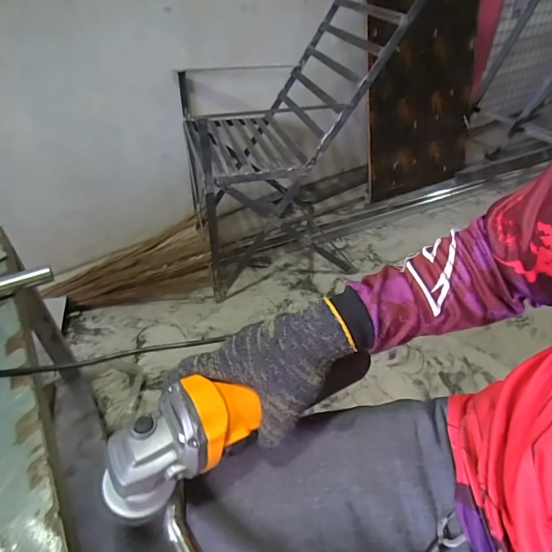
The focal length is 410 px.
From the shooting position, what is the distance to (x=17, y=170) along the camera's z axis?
1.19m

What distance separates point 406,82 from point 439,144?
0.39m

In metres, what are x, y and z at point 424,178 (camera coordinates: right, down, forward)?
(0.649, -0.429, 1.715)

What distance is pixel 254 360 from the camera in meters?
0.36

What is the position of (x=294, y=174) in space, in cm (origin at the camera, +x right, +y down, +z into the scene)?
(5.5, -28.2, 110.9)

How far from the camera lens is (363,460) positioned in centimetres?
38.4

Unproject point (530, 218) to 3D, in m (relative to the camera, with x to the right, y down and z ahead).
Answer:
(0.208, -0.047, 0.318)

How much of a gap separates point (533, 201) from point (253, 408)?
29.2cm

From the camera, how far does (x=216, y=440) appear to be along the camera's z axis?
33.8cm

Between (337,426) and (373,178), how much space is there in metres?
1.38

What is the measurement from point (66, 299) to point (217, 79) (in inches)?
32.11

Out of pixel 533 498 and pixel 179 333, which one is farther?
pixel 179 333

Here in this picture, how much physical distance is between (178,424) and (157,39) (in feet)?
3.69

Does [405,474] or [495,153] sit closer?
[405,474]

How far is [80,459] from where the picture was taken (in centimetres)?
78.9

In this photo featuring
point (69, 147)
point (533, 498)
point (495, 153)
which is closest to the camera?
point (533, 498)

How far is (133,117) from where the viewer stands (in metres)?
1.22

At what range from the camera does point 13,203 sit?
122.7cm

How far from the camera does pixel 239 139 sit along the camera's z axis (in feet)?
4.20

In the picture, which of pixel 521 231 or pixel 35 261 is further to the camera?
pixel 35 261

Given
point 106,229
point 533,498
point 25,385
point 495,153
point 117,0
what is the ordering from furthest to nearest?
point 495,153, point 106,229, point 117,0, point 25,385, point 533,498

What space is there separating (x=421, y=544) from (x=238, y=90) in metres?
1.34

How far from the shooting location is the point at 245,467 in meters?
0.40
